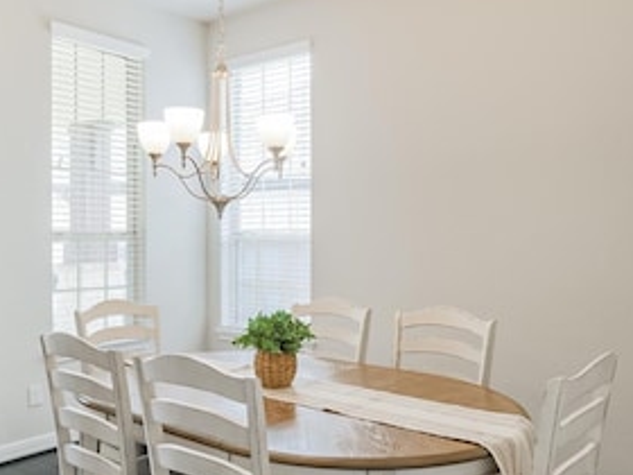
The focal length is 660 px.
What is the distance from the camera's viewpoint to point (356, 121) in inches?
162

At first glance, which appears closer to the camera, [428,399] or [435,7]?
[428,399]

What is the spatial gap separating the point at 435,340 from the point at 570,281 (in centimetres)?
91

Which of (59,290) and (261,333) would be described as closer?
(261,333)

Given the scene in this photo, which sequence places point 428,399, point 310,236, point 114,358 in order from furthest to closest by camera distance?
point 310,236
point 428,399
point 114,358

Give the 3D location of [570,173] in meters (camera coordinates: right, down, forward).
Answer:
(1.24, -0.32, 3.34)

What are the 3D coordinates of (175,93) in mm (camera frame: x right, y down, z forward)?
(-1029, -1034, 4717)

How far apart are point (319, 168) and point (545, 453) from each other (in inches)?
114

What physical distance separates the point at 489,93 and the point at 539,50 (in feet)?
1.04

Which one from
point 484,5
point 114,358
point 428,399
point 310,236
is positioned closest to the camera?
point 114,358

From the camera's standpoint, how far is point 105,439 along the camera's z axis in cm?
198

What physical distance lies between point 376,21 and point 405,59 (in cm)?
33

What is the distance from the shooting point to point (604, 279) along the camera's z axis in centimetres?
324

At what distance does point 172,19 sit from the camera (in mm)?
4742

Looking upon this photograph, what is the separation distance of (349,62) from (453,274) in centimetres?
147

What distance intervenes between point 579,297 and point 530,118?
0.94m

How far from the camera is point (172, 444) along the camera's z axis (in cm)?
178

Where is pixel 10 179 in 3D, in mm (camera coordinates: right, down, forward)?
(-1787, -335, 3741)

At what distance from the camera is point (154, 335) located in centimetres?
311

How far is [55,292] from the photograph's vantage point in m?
4.01

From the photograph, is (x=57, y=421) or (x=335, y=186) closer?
(x=57, y=421)

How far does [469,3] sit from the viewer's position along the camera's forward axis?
12.0ft

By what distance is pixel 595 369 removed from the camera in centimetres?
177
